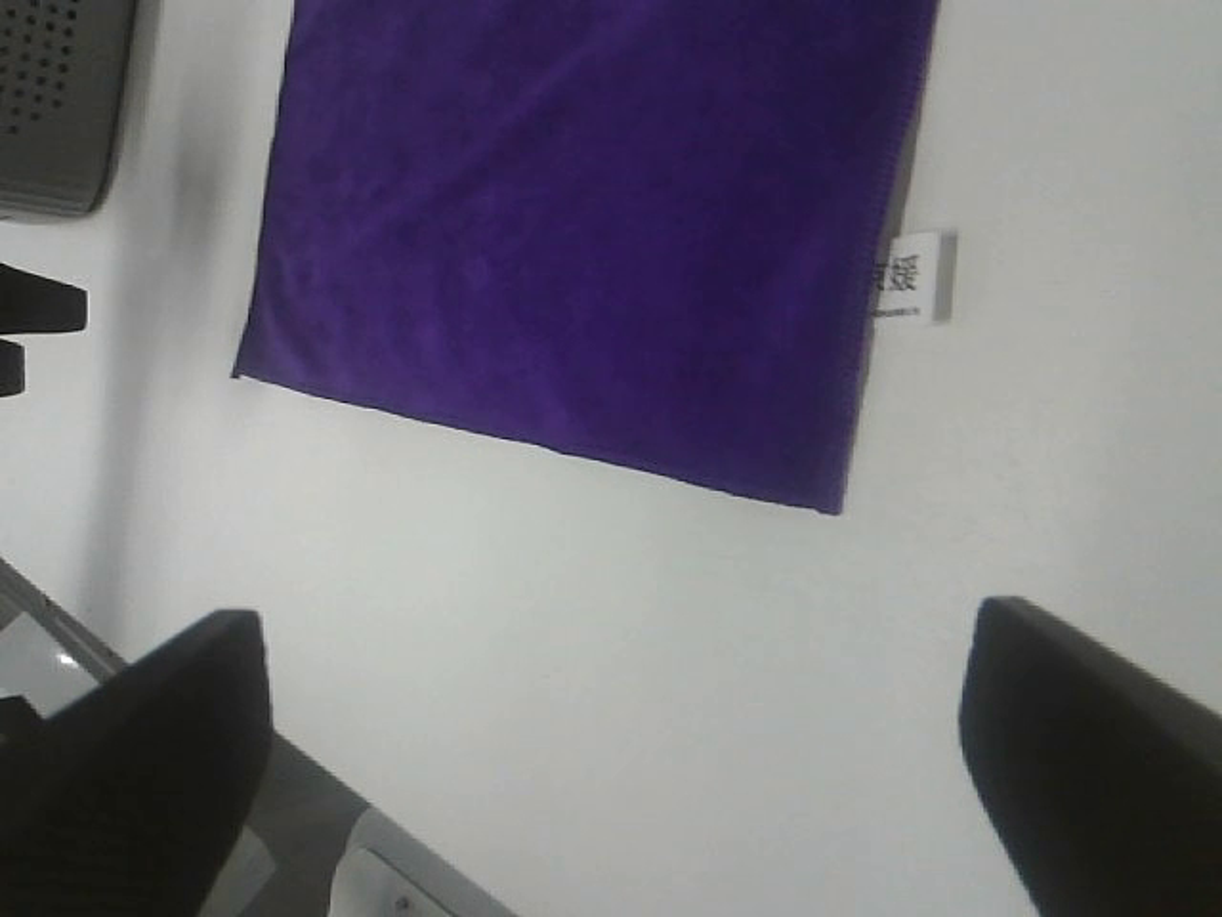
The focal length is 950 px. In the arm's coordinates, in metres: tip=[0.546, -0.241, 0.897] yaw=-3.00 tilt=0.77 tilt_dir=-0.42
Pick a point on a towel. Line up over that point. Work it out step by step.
Towel: at (594, 230)
Spot straight below the gripper: (998, 555)
Error right in the image ≈ -0.137 m
Error up in the image ≈ 0.102 m
Image right, in the arm's axes = (cos(yaw), sin(yaw)) = (cos(-3.00), sin(-3.00)) = (-0.990, -0.141)
Image up, in the arm's axes = (-sin(yaw), cos(yaw)) = (0.141, -0.990)
Move = error right * image right + error up * image up = -0.137 * (-0.990, -0.141) + 0.102 * (0.141, -0.990) = (0.150, -0.082) m
Target = tip + move = (0.546, -0.241) + (0.150, -0.082) = (0.696, -0.323) m
Distance to move = sqrt(0.150^2 + (-0.082)^2) = 0.171 m
Already lined up (within 0.02 m)? 0.171 >= 0.02, so no
